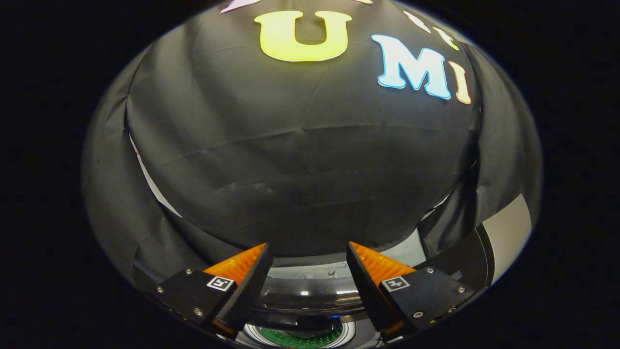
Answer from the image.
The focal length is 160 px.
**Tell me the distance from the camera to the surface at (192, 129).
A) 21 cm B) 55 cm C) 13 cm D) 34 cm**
D

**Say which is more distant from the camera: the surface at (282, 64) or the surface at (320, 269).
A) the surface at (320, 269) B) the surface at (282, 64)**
A

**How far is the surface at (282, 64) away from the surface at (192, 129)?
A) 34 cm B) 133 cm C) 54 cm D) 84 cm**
A

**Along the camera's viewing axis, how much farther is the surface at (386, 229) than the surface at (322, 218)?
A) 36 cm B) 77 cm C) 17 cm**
C

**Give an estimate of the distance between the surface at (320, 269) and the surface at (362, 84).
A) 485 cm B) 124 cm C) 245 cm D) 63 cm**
B

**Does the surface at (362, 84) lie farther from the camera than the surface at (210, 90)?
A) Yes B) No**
A

